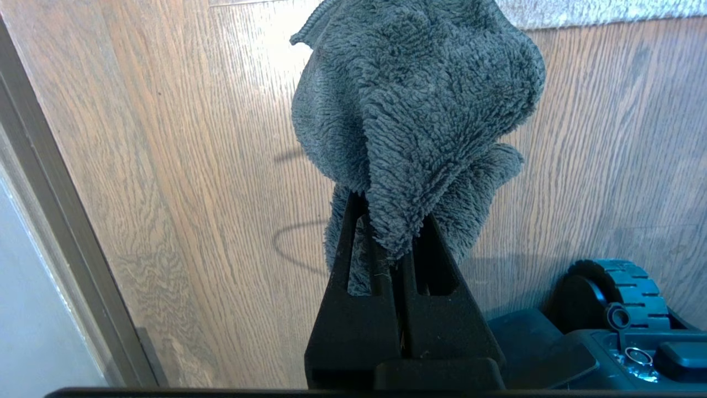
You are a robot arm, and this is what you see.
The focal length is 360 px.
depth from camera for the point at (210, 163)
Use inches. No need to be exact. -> 19 in.
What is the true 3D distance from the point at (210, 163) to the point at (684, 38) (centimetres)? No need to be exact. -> 60 cm.
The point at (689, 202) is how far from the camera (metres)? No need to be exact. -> 0.50 m.
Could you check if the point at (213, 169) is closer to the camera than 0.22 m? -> No.
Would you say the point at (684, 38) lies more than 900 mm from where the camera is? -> No.
